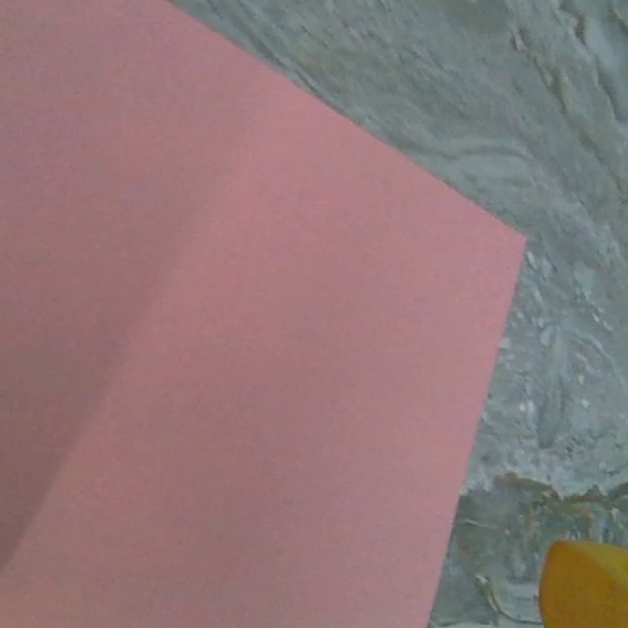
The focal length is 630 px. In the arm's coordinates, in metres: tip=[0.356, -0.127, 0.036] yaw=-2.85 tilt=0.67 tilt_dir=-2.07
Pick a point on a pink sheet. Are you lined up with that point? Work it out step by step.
Pink sheet: at (87, 309)
Going straight down, the gripper lands at: (192, 540)
Offset right in the picture ≈ -0.019 m
Offset up in the picture ≈ 0.041 m
Picture right, in the arm's axes = (cos(yaw), sin(yaw)) = (cos(-2.85), sin(-2.85)) = (-0.958, -0.287)
Picture up, in the arm's axes = (-sin(yaw), cos(yaw)) = (0.287, -0.958)
Move = offset right × picture right + offset up × picture up = -0.019 × (-0.958, -0.287) + 0.041 × (0.287, -0.958) = (0.030, -0.034) m
Goal = tip + move = (0.356, -0.127) + (0.030, -0.034) = (0.386, -0.161) m
Distance to move = √(0.030² + (-0.034)²) = 0.045 m
Lined up (within 0.02 m)? 0.045 ≥ 0.02, so no
